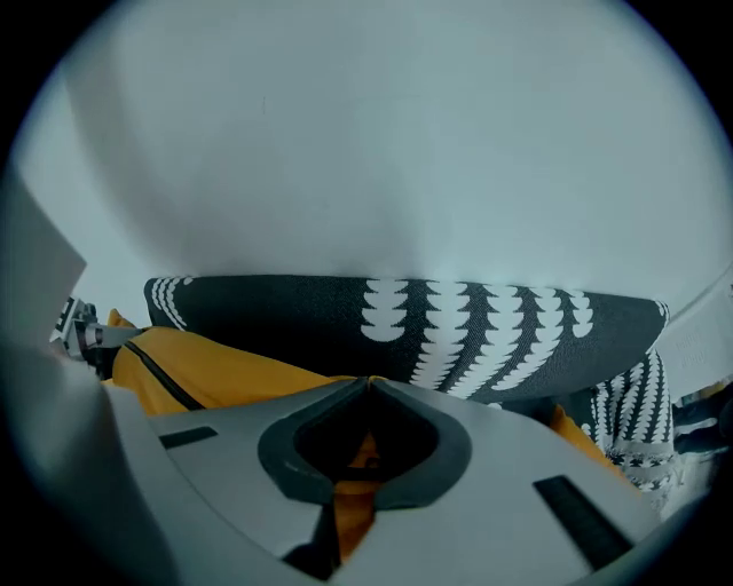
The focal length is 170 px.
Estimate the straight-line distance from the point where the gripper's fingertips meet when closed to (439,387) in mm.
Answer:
189

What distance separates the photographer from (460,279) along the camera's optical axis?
176 mm

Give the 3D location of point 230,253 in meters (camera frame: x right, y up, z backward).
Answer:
(-0.183, 0.054, -0.191)

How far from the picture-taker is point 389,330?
180mm

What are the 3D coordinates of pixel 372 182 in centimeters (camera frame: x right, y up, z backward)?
(0.3, 8.0, -11.1)

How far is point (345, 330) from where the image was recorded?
191 mm

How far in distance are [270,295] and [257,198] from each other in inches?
4.92

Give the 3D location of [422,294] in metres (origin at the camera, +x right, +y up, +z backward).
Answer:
(0.056, 0.000, -0.177)

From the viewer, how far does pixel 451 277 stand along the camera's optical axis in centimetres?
17.6

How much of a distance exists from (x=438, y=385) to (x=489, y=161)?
26.4cm

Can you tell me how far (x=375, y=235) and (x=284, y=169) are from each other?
0.091 meters

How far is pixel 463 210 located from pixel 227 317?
1.109 feet

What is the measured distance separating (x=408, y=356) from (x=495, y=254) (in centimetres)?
14.2

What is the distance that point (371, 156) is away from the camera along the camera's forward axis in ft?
0.315

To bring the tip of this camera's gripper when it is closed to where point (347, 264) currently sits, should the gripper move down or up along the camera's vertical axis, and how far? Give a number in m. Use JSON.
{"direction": "up", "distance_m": 0.085}

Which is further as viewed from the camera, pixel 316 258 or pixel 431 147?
pixel 316 258

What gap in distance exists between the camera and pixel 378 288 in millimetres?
186

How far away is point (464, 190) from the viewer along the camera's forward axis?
10.3 cm

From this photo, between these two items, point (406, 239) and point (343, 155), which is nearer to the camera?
point (343, 155)

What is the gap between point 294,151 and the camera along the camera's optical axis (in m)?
0.096

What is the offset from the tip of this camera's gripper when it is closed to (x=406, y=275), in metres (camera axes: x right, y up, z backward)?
(0.047, 0.074, -0.078)

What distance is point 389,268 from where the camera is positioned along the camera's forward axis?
0.590 feet

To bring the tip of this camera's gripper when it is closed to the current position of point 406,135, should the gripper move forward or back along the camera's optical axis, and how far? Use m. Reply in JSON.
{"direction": "back", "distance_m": 0.024}

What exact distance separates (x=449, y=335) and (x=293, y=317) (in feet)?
0.598

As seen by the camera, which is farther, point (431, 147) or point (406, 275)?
point (406, 275)

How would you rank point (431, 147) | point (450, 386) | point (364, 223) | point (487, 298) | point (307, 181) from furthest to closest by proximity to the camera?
point (450, 386), point (487, 298), point (364, 223), point (307, 181), point (431, 147)

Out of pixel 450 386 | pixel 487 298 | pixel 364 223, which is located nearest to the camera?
pixel 364 223
